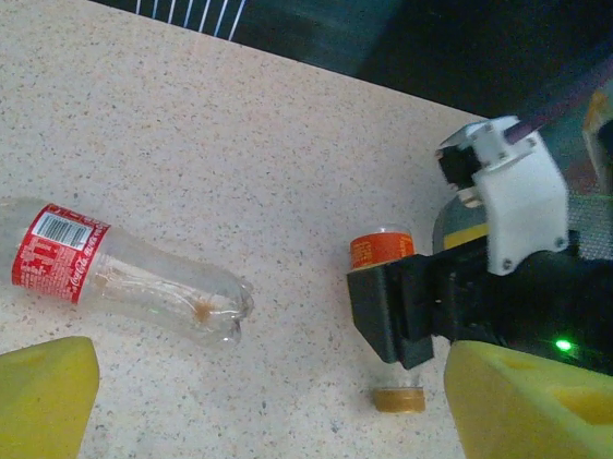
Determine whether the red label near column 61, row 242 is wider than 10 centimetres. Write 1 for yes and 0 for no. 0
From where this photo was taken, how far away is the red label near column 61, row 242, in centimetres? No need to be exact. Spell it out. Twenty-eight centimetres.
